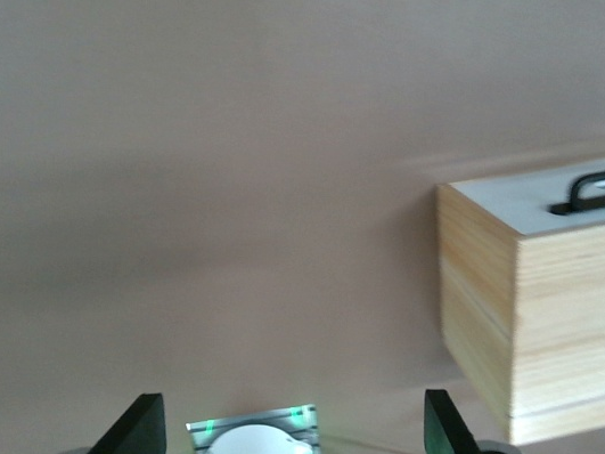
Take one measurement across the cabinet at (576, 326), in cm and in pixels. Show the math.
True size ~ 32.1 cm
Endpoints: (551, 168), (593, 429)
Size in the image = sqrt((593 - 551)**2 + (429 - 168)**2) = 264 px
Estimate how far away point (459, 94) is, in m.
0.55
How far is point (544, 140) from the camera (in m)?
0.59
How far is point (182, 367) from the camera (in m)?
0.64
